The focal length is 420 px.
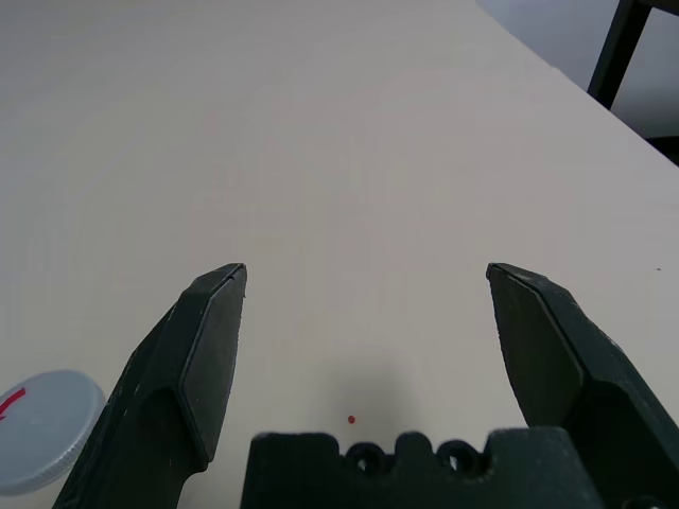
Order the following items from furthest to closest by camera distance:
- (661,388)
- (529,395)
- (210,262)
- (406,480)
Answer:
(210,262) → (661,388) → (529,395) → (406,480)

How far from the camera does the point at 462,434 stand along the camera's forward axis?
0.552 ft

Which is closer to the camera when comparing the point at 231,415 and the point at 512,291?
the point at 512,291

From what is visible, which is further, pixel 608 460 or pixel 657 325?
pixel 657 325

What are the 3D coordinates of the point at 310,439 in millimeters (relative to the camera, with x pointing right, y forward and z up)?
(-3, 62, -27)

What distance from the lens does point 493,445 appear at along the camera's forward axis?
5.9cm

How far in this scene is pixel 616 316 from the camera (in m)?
0.205

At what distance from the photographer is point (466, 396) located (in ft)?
0.592

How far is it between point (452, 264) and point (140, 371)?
191mm

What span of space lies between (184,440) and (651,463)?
0.271 feet

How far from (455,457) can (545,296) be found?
0.049 m

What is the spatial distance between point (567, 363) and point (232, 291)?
8.0 cm

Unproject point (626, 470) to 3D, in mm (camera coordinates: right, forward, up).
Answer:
(50, 70, -36)

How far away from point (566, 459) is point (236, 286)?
0.085 metres

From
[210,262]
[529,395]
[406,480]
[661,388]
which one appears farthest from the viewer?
[210,262]

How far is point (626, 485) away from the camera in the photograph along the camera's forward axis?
7.0 centimetres

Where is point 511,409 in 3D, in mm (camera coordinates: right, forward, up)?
(77, 174, -64)

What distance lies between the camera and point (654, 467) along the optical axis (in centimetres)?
6.5

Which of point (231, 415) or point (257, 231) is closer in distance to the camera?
point (231, 415)

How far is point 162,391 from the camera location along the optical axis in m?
0.077

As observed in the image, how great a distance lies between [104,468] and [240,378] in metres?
0.137

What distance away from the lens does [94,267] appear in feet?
0.837

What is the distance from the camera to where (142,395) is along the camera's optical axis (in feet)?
0.247
